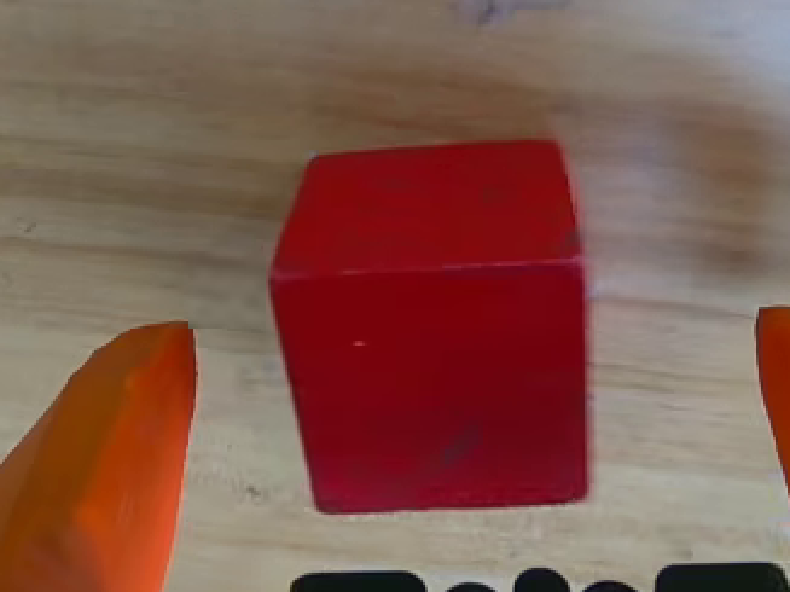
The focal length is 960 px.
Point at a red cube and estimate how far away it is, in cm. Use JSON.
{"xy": [428, 291], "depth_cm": 11.5}
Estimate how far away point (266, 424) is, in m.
0.18
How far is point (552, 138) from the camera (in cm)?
14.9
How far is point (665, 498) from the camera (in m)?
0.19
